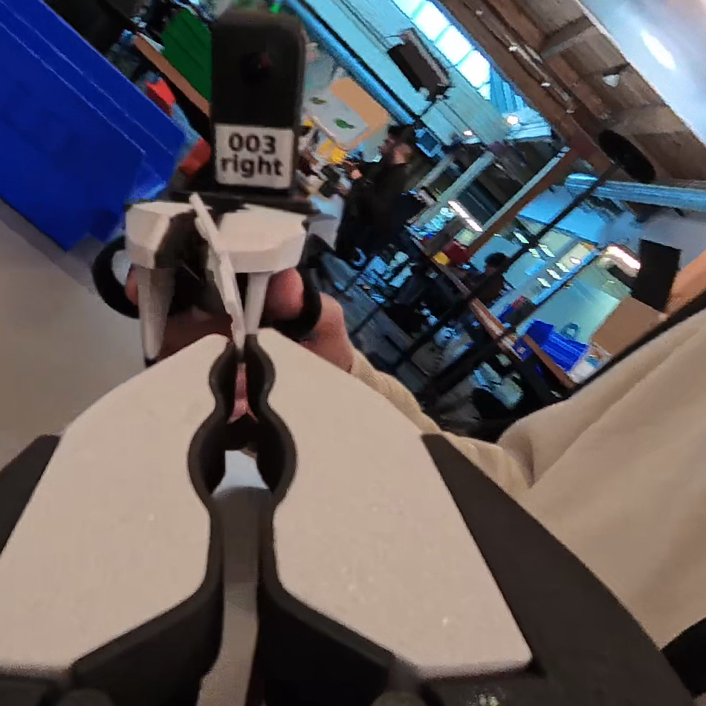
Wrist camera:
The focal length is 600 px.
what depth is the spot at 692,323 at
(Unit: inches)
17.1 in
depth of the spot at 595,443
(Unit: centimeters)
38.5 cm
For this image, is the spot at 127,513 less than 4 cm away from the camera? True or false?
false
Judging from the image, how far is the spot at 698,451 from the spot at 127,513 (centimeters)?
32.5 cm
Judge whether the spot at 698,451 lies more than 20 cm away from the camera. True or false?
true
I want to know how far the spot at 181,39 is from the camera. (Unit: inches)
62.7 in
